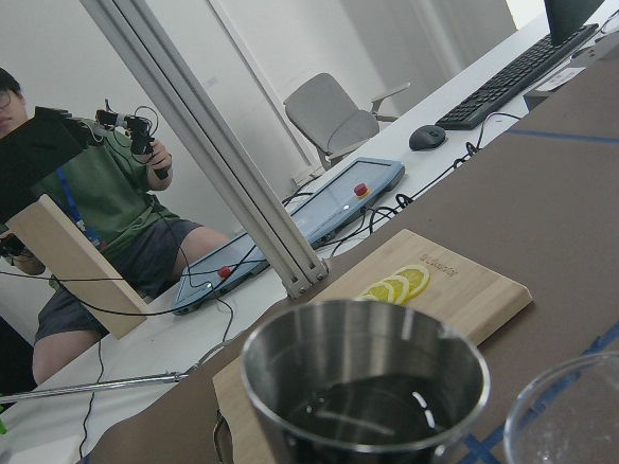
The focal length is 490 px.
Between the point at (577, 10) and the point at (497, 162), which is at greater depth? Answer in JSON.

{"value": "point at (577, 10)"}

what is distance between the point at (577, 10) and the point at (172, 357)
Give it in metres. A rough figure will do. Answer in JSON.

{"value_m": 1.02}

Quick check: how far is the point at (594, 143) from the point at (570, 200) (metres)? A rough figure will do. Answer in JSON.

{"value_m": 0.12}

